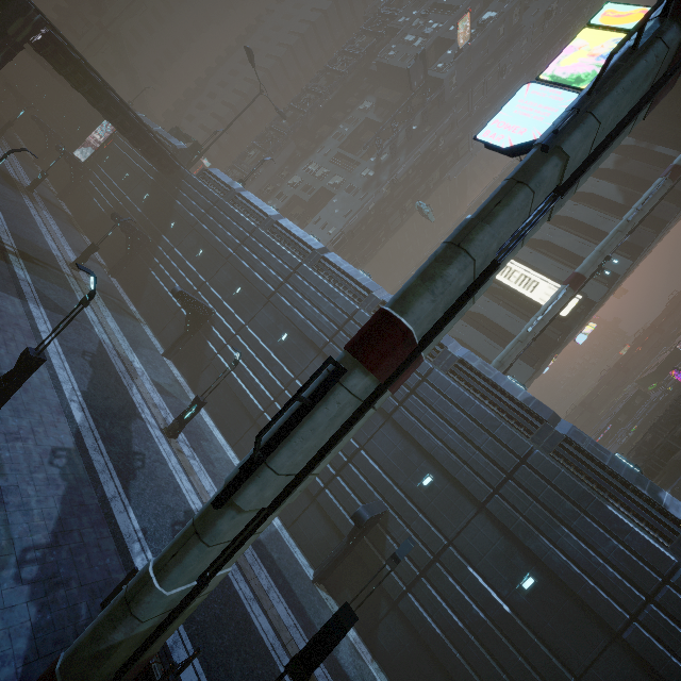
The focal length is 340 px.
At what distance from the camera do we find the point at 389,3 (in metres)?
51.9

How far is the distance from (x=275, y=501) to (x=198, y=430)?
15.0 metres

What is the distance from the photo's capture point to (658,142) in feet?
95.3

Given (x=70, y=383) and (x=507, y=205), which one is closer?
(x=507, y=205)

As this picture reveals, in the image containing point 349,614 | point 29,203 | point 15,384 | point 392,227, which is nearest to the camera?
point 349,614

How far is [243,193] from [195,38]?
2948 inches

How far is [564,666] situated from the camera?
1335 centimetres

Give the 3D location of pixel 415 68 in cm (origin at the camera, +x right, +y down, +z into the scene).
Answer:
(900, -3261, 4084)

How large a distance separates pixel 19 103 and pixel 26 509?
240 feet

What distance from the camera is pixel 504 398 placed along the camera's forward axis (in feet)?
57.0

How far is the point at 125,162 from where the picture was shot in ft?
125

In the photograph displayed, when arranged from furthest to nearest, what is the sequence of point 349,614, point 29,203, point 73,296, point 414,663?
point 29,203 > point 73,296 > point 414,663 > point 349,614

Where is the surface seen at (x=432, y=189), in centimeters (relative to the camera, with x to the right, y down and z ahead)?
(1461, -2391, 5406)

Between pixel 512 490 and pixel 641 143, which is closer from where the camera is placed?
pixel 512 490

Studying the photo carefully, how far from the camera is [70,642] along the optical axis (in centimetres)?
777

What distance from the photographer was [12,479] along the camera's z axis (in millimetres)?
9734

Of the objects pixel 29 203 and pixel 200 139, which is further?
pixel 200 139

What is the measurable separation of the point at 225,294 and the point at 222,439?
1100 cm

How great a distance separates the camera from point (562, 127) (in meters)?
6.29

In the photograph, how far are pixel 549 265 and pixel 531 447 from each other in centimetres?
2057

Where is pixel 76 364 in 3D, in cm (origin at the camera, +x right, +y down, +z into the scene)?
(-1270, 115, 1636)

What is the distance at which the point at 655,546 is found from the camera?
13.3m

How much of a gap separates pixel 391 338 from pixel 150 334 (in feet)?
84.5
